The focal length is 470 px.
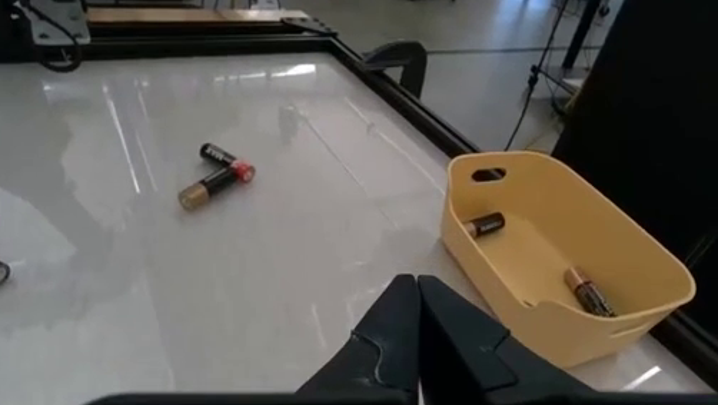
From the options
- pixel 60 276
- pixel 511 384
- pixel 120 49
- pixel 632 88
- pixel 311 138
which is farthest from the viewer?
pixel 632 88

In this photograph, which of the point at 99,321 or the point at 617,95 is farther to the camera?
the point at 617,95

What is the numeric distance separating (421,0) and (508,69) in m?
1.460

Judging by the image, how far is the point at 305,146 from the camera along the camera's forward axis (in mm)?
430

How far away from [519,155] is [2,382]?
0.345 m

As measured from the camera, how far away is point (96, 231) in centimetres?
30.6

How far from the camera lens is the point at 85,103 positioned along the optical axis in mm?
430

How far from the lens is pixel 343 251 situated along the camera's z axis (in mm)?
327

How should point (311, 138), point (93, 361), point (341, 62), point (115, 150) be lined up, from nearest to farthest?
point (93, 361) < point (115, 150) < point (311, 138) < point (341, 62)

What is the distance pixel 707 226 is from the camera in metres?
1.126

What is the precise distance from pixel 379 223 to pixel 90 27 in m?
0.424

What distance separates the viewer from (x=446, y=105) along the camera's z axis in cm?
255.9

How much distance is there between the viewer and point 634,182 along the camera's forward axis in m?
1.284

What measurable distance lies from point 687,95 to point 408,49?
907 mm

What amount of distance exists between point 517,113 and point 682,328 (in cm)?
247.2

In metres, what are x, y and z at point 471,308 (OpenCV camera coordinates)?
(0.021, 0.019, 0.084)

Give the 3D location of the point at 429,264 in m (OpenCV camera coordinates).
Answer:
(0.051, 0.044, 0.329)

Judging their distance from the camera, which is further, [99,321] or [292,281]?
[292,281]

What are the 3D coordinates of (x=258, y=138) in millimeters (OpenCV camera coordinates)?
(-92, -58, 429)

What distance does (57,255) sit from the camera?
285 millimetres

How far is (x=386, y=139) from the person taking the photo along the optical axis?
1.525 ft

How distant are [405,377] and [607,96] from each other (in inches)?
59.71
